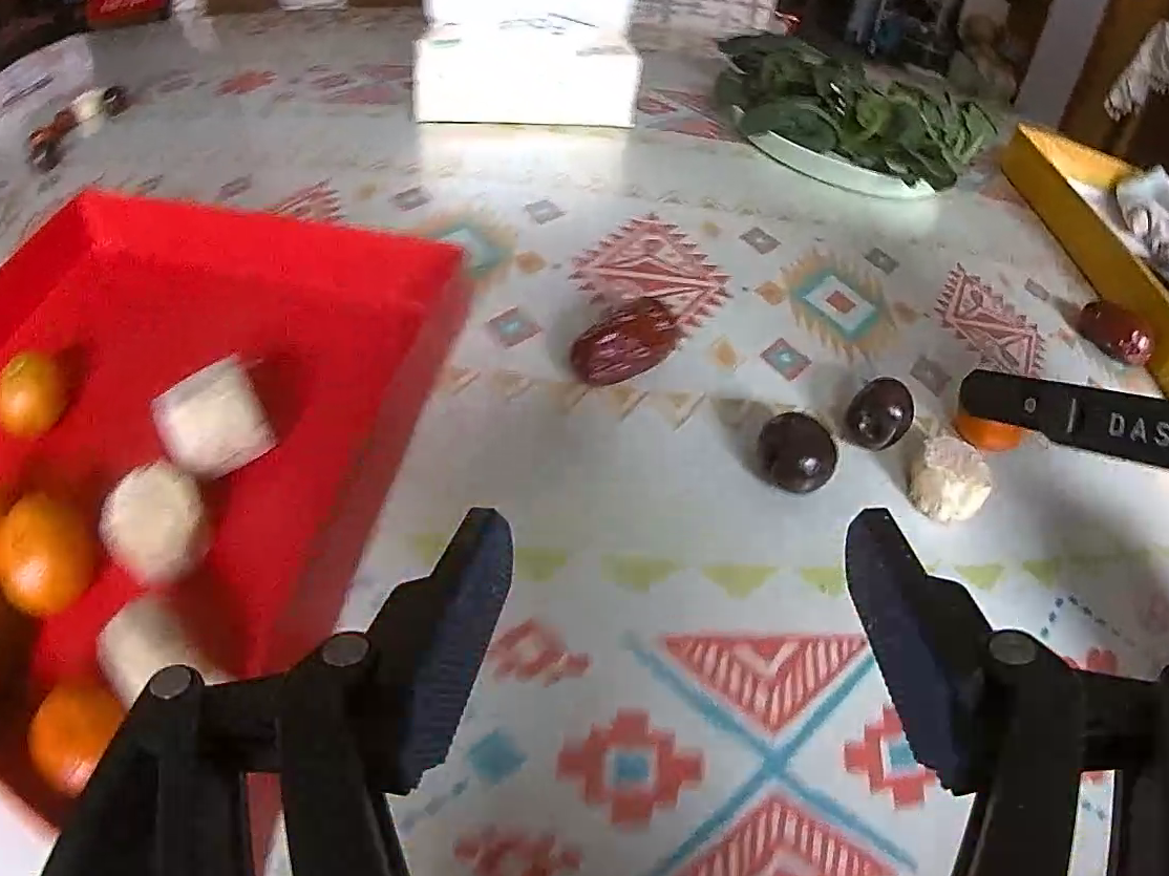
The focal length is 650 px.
Which object lies further away from the lens, the white tissue box at [552, 71] or the red date at [633, 337]?
[a] the white tissue box
[b] the red date
a
Tell me how wide the dark brown fruit at [796, 450] is.
[a] 27 mm
[b] 39 mm
a
Can you tell whether the red date at [633, 337] is broader than 10 mm?
[a] Yes
[b] No
a
How far into the scene is the red tray at [342, 322], counting from the camera?
[a] 230 mm
[b] 459 mm
[c] 913 mm
[d] 1817 mm
a
Need to know how long the red date at [633, 337] is before moving on.
[a] 41 mm
[b] 13 mm
[c] 23 mm
[d] 72 mm
a
